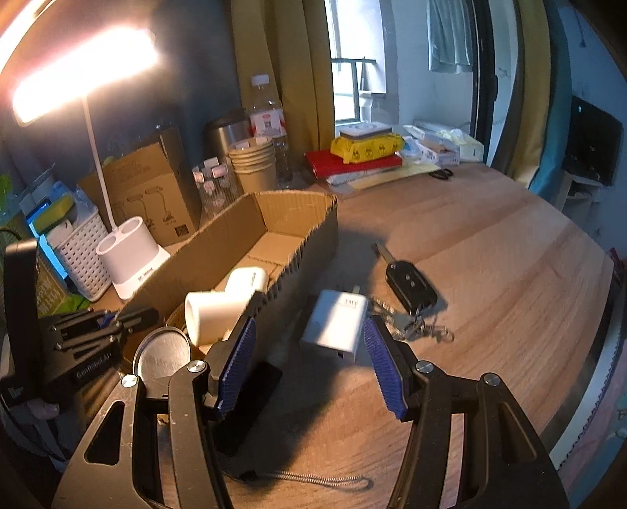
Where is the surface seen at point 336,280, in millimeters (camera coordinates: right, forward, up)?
(29, 264, -26)

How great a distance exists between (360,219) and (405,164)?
21.3cm

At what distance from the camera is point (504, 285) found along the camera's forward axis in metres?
0.22

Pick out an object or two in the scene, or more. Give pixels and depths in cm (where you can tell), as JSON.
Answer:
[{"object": "white charger plug", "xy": [336, 325], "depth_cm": 19.1}, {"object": "cord", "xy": [320, 480]}]

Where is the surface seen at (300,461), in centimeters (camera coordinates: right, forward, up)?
(-0.7, 13.0, -15.1)

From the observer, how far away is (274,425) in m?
0.15

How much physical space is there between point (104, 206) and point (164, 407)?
36.7 centimetres

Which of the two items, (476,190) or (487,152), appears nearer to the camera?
(476,190)

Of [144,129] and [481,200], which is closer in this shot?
[144,129]

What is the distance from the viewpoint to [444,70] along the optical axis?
1.15 meters

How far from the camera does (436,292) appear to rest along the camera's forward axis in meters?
0.23

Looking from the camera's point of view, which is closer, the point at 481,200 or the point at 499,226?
the point at 499,226

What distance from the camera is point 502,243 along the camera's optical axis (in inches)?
10.47

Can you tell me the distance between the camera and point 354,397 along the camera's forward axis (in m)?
0.17

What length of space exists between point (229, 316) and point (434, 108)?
2.67 m

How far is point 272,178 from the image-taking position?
0.36 m

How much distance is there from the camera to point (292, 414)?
161mm

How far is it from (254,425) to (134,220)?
32.8 centimetres
